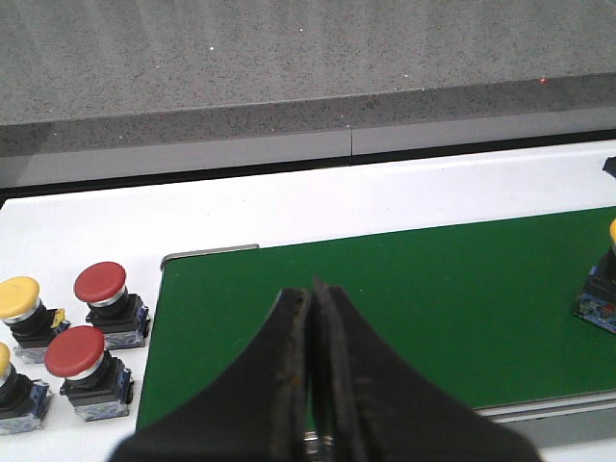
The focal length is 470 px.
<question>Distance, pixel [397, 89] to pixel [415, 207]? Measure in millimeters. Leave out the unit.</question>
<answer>128</answer>
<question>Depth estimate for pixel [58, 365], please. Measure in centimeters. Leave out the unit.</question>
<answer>30.6</answer>
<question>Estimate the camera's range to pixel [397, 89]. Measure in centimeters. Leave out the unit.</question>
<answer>50.5</answer>
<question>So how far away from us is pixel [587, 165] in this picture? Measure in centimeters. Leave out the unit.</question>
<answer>53.8</answer>
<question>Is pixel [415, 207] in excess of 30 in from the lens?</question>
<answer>No</answer>
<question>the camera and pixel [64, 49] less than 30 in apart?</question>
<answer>Yes</answer>
